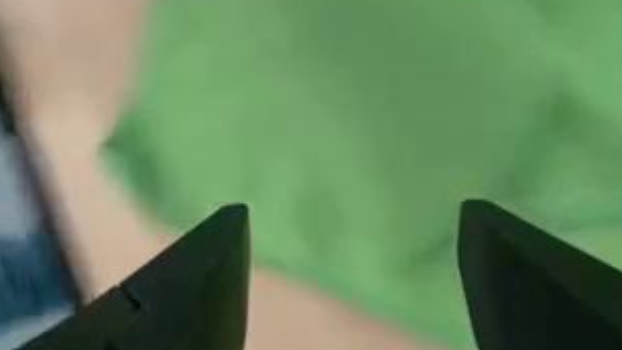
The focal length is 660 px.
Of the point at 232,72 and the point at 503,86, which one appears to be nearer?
the point at 503,86

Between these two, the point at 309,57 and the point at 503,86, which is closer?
the point at 503,86

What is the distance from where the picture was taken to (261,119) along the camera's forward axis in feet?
0.81

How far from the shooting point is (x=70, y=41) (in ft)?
1.00

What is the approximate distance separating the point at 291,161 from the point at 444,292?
70 mm

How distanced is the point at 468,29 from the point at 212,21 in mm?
106

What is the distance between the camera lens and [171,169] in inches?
10.66

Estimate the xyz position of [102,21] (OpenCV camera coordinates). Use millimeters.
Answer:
(-96, -70, 294)

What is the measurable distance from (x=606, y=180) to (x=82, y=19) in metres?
0.23

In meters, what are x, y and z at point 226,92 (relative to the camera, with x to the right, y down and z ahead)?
(-0.033, -0.032, 0.255)

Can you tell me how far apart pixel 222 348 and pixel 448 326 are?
138mm

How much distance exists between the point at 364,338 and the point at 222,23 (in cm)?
12.9

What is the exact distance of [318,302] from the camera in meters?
0.23

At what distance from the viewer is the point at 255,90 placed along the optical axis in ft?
0.81

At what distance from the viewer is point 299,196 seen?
23.7cm

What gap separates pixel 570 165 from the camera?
0.19m

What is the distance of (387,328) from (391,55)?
8.9 centimetres

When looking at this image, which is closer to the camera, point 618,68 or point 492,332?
point 492,332

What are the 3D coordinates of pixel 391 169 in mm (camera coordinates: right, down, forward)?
(26, -2, 218)

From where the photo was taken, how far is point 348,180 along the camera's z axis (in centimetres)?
22.7

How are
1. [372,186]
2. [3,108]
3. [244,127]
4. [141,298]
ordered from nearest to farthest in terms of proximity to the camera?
[141,298], [372,186], [244,127], [3,108]

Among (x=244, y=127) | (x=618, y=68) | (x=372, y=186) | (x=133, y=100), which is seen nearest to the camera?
(x=618, y=68)

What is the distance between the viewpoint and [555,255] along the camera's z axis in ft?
0.28
